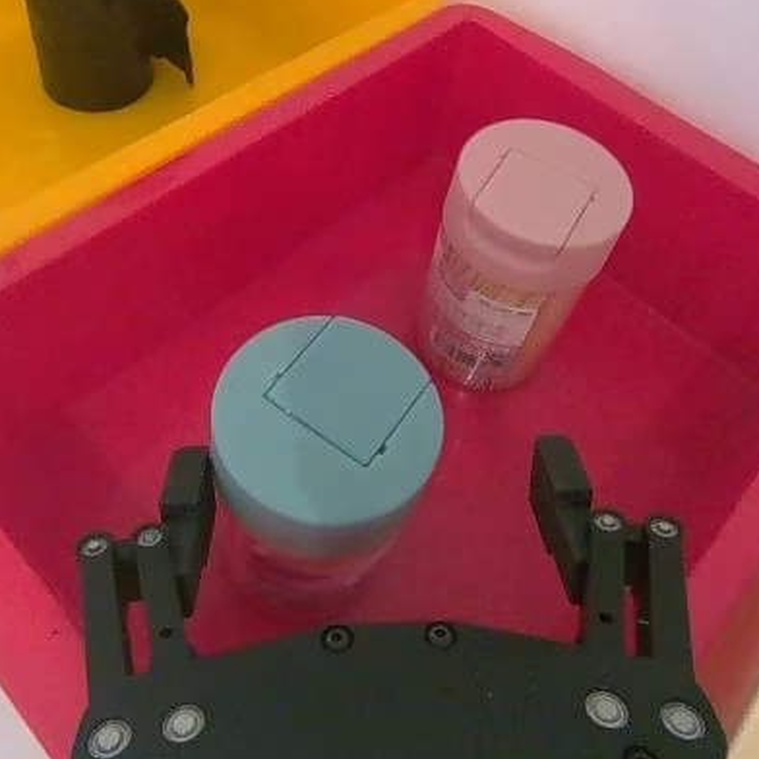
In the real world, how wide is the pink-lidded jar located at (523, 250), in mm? Approximately 45 mm.
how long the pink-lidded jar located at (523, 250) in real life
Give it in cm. Approximately 8.8 cm.
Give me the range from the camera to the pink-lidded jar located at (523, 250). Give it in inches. Approximately 7.8 in.
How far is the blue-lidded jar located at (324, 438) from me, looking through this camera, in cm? Approximately 15.0 cm.
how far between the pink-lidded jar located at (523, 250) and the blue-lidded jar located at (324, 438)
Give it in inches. Approximately 3.2 in.
